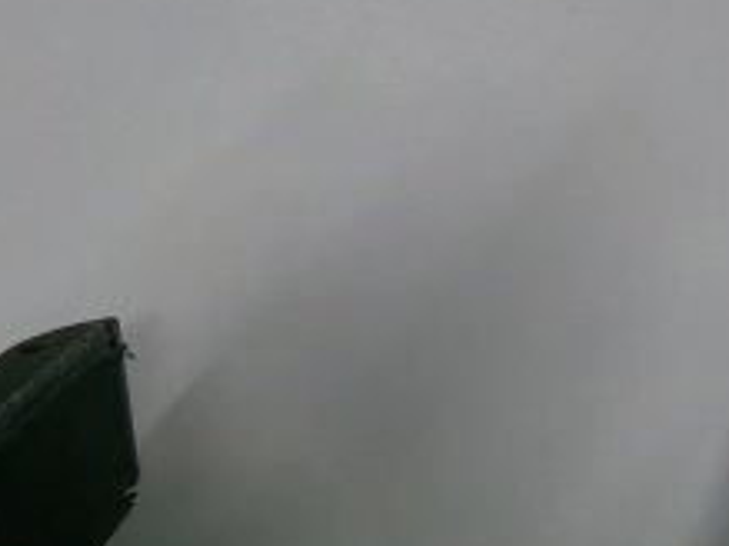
From this vantage point, how far off is the spot at pixel (x=257, y=81)? Round it.

13 cm, roughly.

The spot at pixel (x=434, y=471) and the spot at pixel (x=461, y=84): which one is nearer to the camera?

Pretty sure it's the spot at pixel (x=434, y=471).

what is distance of the spot at pixel (x=657, y=441) to the camera
Round it.

10 cm or so.

At what distance from the camera does the spot at pixel (x=477, y=138) appear? Round it.

Looks like 13 cm.

Which sits in front relative to the camera, the spot at pixel (x=477, y=98) or the spot at pixel (x=128, y=284)?

The spot at pixel (x=128, y=284) is closer to the camera.

Estimate the distance that separates the spot at pixel (x=477, y=138) and the spot at pixel (x=657, y=441). Round it.

Approximately 6 cm.

